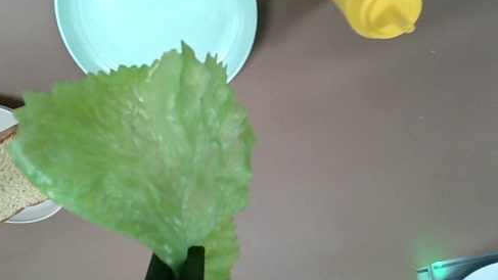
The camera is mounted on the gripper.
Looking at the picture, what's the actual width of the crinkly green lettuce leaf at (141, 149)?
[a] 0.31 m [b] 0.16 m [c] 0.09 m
[c]
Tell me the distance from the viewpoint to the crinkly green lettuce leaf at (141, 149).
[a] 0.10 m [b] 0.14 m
[b]
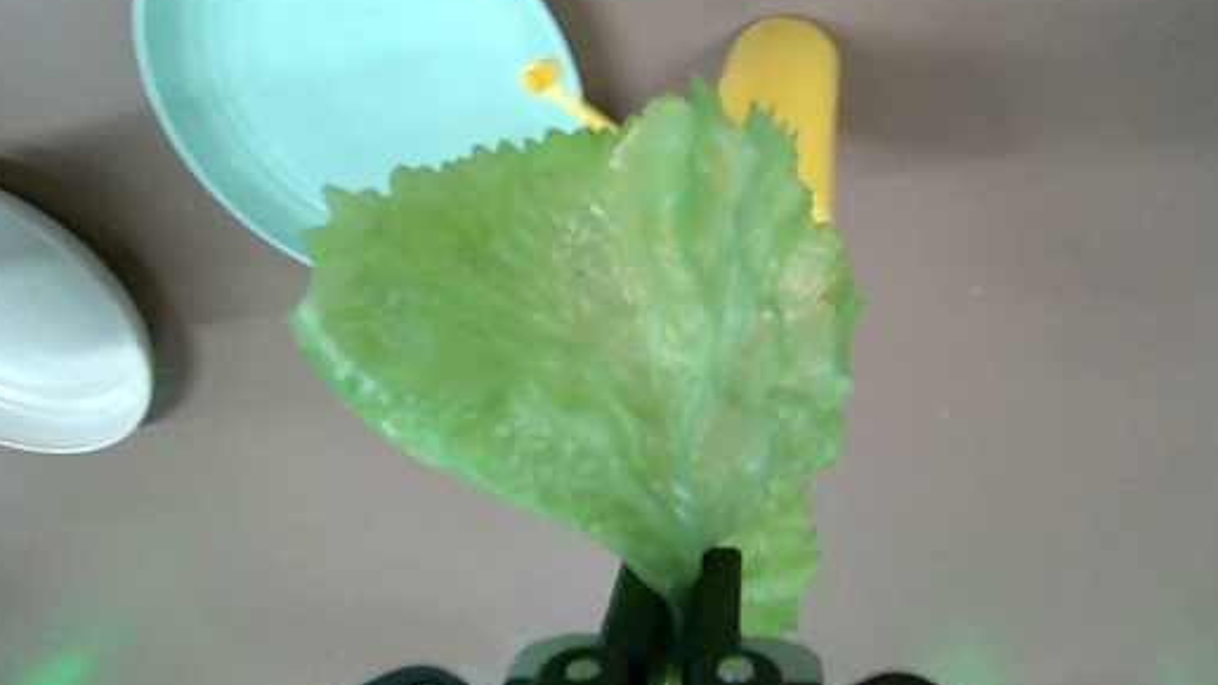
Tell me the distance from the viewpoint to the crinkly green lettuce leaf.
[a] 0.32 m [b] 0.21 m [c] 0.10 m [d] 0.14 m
[d]
